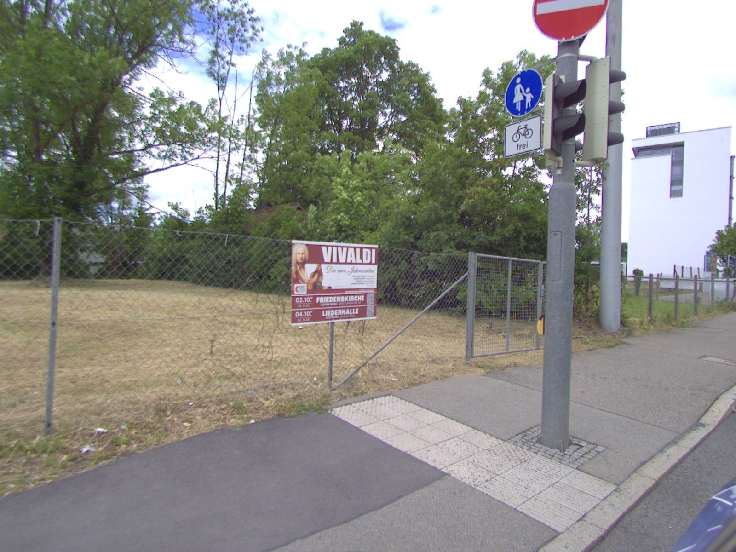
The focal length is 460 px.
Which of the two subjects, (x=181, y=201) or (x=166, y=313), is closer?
(x=166, y=313)

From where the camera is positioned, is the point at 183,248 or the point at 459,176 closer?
the point at 459,176

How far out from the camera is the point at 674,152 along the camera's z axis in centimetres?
7615

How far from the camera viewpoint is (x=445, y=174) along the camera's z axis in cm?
1176

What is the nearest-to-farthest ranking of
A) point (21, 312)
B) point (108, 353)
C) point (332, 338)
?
1. point (108, 353)
2. point (332, 338)
3. point (21, 312)

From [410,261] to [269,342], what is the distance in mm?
6063

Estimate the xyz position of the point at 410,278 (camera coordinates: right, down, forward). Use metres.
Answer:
(1.13, 0.07, 12.38)

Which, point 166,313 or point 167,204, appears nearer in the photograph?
point 166,313

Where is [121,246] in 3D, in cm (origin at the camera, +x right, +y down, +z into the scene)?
(-1753, -199, 3216)

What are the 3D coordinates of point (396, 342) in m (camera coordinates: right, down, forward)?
(0.50, 1.11, 8.01)

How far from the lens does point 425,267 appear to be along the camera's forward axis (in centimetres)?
1159

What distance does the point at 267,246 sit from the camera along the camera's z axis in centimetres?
1808

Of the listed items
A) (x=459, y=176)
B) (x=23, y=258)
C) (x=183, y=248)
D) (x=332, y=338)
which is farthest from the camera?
(x=23, y=258)

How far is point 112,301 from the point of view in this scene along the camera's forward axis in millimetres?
10837

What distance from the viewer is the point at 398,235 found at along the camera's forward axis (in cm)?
1187

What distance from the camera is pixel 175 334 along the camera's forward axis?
7.55 m

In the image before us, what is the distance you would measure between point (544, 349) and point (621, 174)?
14.7ft

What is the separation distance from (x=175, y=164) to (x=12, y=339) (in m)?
11.5

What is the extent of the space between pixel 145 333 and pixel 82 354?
59.1 inches

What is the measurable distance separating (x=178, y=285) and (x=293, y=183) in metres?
9.05

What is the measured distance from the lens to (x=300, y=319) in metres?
4.70

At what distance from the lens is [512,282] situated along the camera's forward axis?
24.2 feet

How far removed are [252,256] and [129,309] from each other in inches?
265
